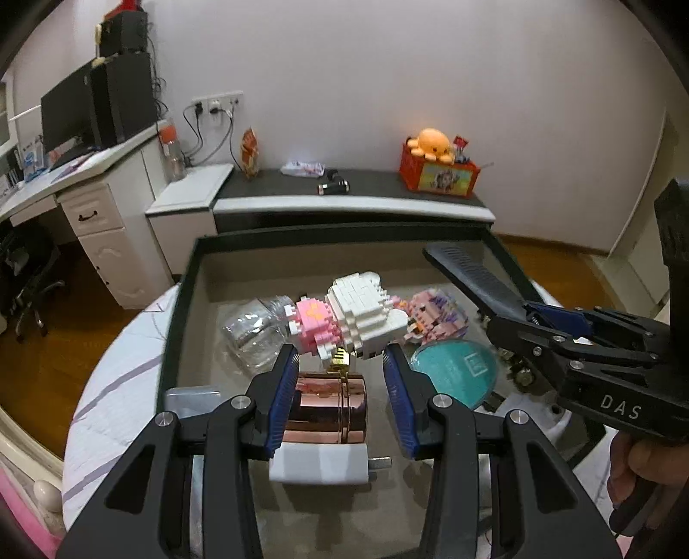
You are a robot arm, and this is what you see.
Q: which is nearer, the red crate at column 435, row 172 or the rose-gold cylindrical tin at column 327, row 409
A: the rose-gold cylindrical tin
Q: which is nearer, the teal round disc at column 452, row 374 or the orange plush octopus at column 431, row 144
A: the teal round disc
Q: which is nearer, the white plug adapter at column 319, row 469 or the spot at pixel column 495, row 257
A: the white plug adapter at column 319, row 469
